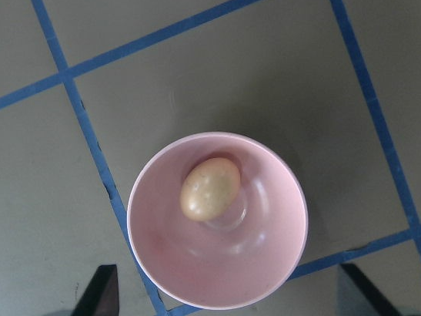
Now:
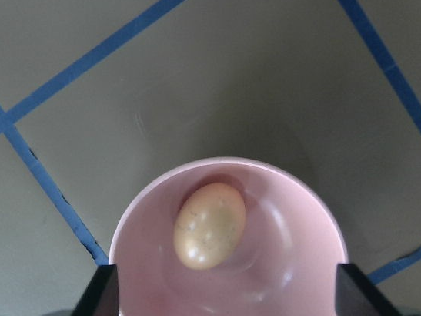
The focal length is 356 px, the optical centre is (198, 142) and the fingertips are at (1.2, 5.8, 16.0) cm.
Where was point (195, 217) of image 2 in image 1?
[201, 179]
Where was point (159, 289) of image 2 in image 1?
[160, 230]
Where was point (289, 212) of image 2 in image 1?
[272, 191]
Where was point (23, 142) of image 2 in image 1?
[77, 94]
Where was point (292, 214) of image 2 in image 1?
[274, 194]
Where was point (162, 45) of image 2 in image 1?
[203, 43]
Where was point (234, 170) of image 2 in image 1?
[237, 150]
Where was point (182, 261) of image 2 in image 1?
[182, 211]
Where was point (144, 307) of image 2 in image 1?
[146, 239]
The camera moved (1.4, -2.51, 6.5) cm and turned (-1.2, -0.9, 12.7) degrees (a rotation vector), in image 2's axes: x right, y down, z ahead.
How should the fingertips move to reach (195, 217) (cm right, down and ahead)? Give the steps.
Match in image 1: (201, 179)
Lens distortion: small
Without the rotation = (201, 179) rotated by (1.2, 0.9, -12.7) degrees = (214, 169)
Shift in y = 169 - 217 = -48 px
Pixels from centre = 169 - 142 = 27 px
Depth = (focal length * move down - pixels from centre * move ahead) / shift = (356 * (-2.51) - 27 * 6.5) / (-48) = (-893.56 - 175.5) / (-48) = -1069.06 / (-48) = 22.3 cm
Right of the camera = (x - centre x) * depth / focal length = (195 - 198) * 22.3 / 356 = -0.2 cm
Down from the camera = (y - centre y) * depth / focal length = (217 - 142) * 22.3 / 356 = 4.7 cm
From the fingertips = (right, down, depth) - fingertips = (-0.2, 4.7, 22.3) - (1.2, 5.8, 16.0) = (-1.4, -1.1, 6.3) cm
If I closed now, would that point be between the fingertips? no
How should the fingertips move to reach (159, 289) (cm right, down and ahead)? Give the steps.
Match in image 1: (160, 230)
Lens distortion: small
Without the rotation = (160, 230) rotated by (1.2, 0.9, -12.7) degrees = (185, 228)
Shift in y = 228 - 289 = -61 px
Pixels from centre = 228 - 142 = 86 px
Depth = (focal length * move down - pixels from centre * move ahead) / shift = (356 * (-2.51) - 86 * 6.5) / (-61) = (-893.56 - 559) / (-61) = -1452.56 / (-61) = 23.8 cm
Right of the camera = (x - centre x) * depth / focal length = (159 - 198) * 23.8 / 356 = -2.6 cm
Down from the camera = (y - centre y) * depth / focal length = (289 - 142) * 23.8 / 356 = 9.8 cm
From the fingertips = (right, down, depth) - fingertips = (-2.6, 9.8, 23.8) - (1.2, 5.8, 16.0) = (-3.8, 4.0, 7.8) cm
If I closed now, would that point be between the fingertips? no
